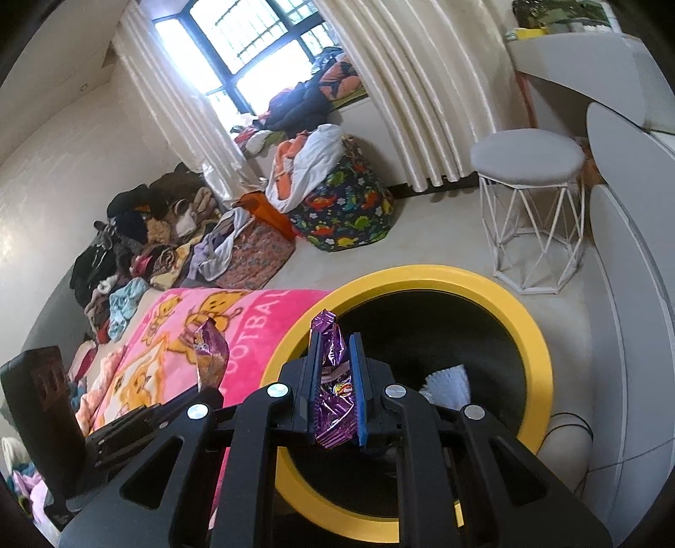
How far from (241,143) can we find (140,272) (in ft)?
3.803

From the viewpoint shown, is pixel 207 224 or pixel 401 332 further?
pixel 207 224

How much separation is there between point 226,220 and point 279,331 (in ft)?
4.591

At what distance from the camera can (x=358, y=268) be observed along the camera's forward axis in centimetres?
123.0

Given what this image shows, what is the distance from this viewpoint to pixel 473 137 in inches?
37.17

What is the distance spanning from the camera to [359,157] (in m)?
1.158

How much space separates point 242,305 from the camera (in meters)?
0.462

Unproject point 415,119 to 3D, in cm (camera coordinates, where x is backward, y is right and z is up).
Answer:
(-94.2, 34.6, 68.3)

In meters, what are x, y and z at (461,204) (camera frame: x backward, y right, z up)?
(-1.167, 0.633, 0.366)

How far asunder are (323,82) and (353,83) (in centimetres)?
18.9

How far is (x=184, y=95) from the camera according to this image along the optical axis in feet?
3.926

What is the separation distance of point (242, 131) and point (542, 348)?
7.217 feet

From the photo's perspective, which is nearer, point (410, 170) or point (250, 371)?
point (250, 371)

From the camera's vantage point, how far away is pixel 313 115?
120.2 cm

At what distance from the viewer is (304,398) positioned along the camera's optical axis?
0.078 metres

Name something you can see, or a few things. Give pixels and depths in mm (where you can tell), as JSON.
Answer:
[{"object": "purple wrapper", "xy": [333, 380]}, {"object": "yellow-rimmed bin", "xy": [536, 342], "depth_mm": 156}]

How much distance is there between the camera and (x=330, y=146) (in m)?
1.027

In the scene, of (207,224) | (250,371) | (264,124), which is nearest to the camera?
(250,371)
